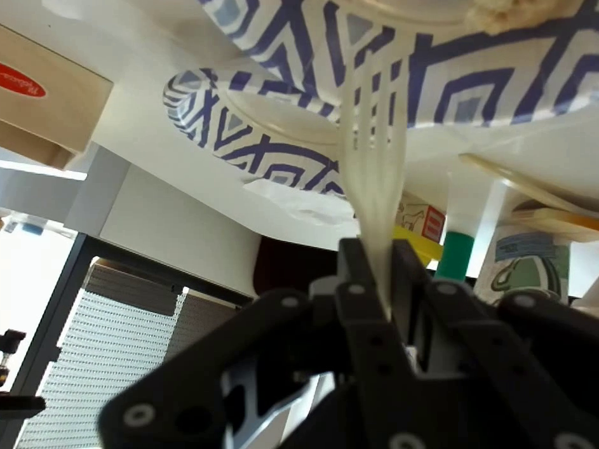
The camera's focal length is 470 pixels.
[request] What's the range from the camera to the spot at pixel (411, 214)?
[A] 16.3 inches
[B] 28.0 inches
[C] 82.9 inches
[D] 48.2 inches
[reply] A
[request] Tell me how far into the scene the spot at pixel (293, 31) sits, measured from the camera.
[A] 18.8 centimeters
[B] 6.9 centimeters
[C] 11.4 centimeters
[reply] A
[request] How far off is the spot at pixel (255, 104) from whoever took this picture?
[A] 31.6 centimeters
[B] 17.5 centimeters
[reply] A
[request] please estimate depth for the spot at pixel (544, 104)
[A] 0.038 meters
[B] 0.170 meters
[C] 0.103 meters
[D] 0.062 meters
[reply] B
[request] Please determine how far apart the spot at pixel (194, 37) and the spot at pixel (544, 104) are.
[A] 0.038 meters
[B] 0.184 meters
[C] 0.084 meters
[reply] B
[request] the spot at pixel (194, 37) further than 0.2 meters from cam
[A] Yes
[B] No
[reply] A
